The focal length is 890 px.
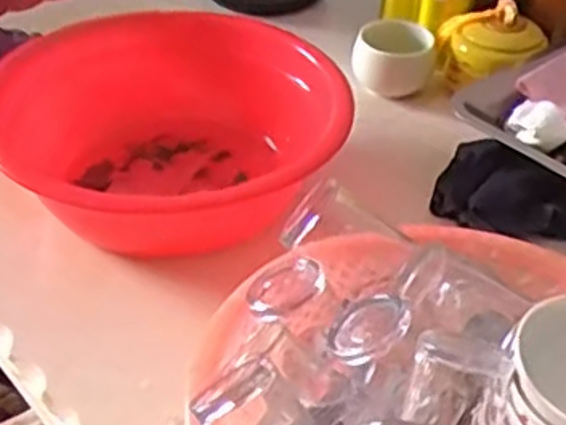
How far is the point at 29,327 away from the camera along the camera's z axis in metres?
0.65

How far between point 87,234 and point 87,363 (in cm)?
9.9

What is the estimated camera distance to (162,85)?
0.82 m

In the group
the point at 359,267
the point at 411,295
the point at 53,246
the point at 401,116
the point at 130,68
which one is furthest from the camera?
the point at 401,116

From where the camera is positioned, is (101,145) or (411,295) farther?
(101,145)

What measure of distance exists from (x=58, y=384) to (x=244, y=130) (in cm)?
32.3

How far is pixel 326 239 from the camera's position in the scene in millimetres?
572

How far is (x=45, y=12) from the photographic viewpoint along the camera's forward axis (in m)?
1.05

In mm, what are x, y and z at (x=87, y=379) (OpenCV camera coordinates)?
(-137, 117, 622)

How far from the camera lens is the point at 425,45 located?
2.954ft

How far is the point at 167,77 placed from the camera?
0.83 m

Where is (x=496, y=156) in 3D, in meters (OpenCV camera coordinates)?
(0.183, -0.048, 0.775)

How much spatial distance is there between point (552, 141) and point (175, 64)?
0.34m

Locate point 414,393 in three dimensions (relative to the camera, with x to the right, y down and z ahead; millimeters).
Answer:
(69, 96, 474)

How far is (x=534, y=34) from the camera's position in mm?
888

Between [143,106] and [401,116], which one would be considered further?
[401,116]

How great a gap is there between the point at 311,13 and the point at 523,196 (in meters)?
0.45

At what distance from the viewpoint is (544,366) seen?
19.47 inches

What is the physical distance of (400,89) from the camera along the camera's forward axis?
903mm

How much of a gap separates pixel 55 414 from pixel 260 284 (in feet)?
0.59

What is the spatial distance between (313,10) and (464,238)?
1.870 ft

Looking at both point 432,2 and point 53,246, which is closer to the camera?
point 53,246

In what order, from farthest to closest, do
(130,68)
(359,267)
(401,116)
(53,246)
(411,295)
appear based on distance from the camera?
(401,116) → (130,68) → (53,246) → (359,267) → (411,295)
